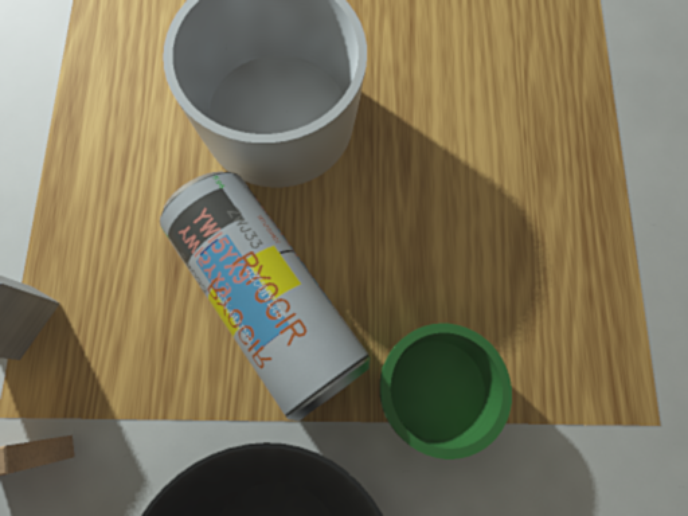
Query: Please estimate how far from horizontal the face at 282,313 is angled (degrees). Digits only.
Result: 3
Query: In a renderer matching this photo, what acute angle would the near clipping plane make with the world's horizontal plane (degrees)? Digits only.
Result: 15
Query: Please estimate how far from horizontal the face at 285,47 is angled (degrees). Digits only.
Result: 86
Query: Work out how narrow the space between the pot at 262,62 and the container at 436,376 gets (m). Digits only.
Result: 0.11
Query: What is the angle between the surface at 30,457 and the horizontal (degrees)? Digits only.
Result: 90
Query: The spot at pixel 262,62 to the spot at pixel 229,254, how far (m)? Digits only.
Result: 0.16
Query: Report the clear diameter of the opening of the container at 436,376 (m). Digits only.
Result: 0.06
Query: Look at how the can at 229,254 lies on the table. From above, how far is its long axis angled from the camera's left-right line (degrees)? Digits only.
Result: 54
